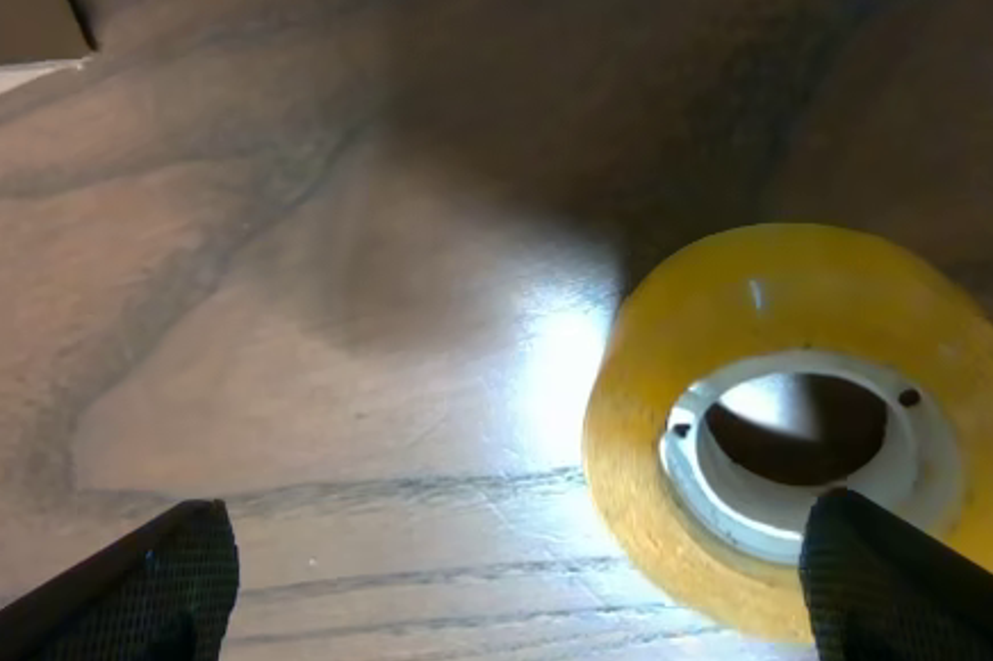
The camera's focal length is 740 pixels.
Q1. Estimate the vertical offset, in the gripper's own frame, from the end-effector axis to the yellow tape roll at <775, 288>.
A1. 3.5 cm up

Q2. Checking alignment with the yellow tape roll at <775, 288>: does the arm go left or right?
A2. Right

